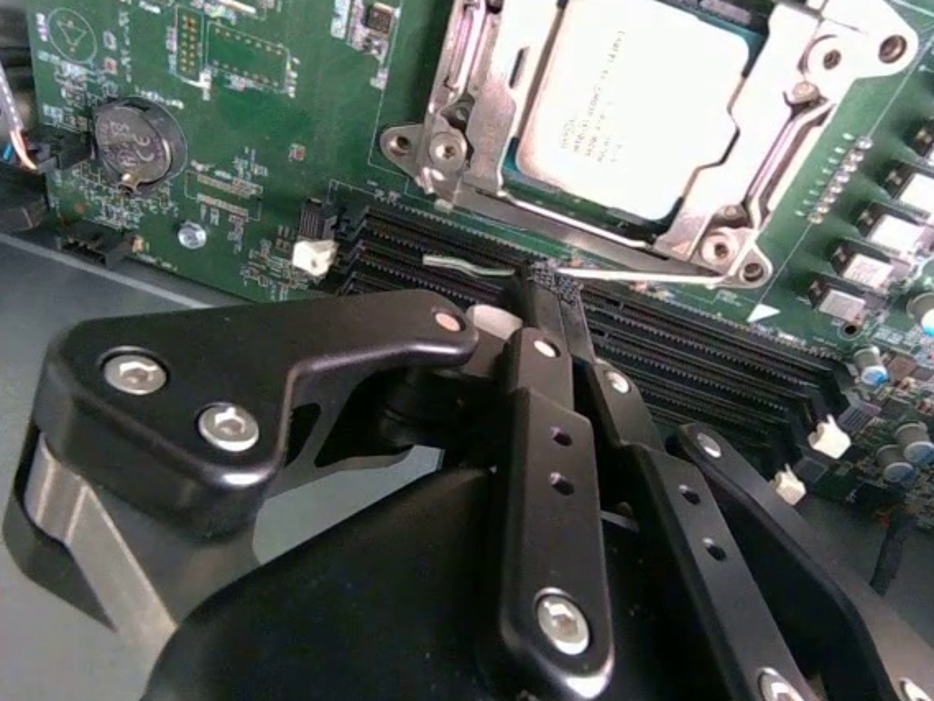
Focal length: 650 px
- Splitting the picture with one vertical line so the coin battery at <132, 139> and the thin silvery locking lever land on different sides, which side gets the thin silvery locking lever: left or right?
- right
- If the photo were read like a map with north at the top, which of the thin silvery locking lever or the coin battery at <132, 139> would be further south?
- the thin silvery locking lever
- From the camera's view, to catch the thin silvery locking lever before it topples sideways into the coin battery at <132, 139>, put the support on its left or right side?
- left
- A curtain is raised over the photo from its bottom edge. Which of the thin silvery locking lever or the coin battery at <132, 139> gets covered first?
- the thin silvery locking lever
